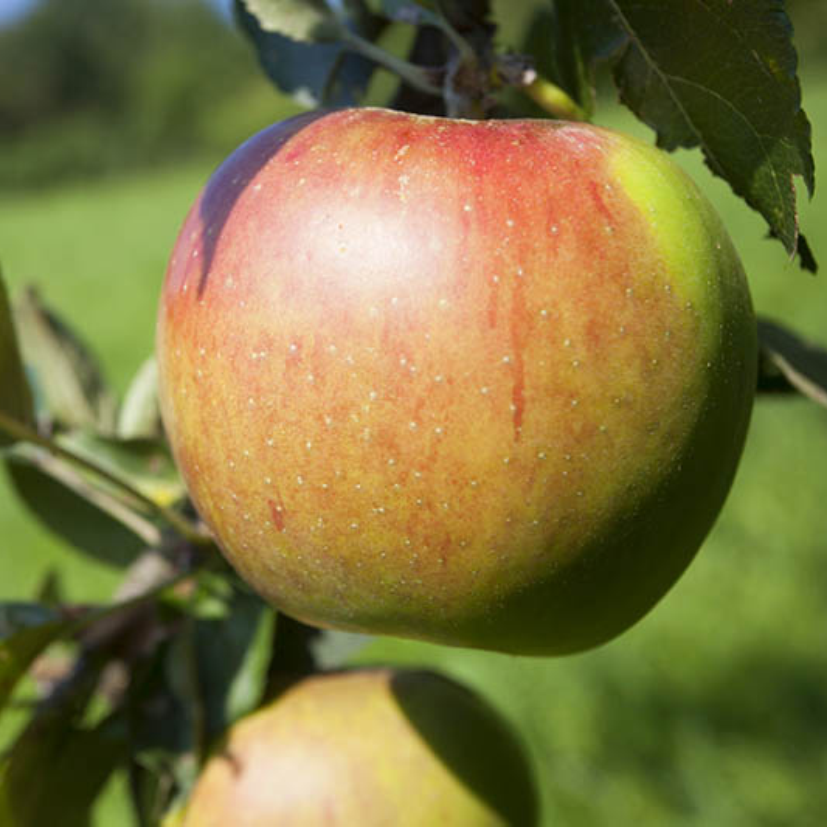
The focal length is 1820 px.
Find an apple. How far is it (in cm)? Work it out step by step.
Position in the image: (455, 374)
Endpoints: (162, 304), (743, 439)
Apparent size = √((743 − 162)² + (439 − 304)²) = 596 px
Actual size ≈ 7.1 cm
Depth = focal length × actual size ÷ apparent size = 1820 × 7.1 ÷ 596 = 21.7 cm
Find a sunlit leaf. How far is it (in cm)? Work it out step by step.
Position in the image: (140, 405)
Endpoints: (135, 438), (149, 357)
Apparent size = √((149 − 135)² + (438 − 357)²) = 82 px
Actual size ≈ 1.5 cm
Depth = focal length × actual size ÷ apparent size = 1820 × 1.5 ÷ 82 = 33.3 cm
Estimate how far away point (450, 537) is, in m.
0.219
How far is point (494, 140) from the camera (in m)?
0.220
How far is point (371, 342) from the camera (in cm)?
21.5
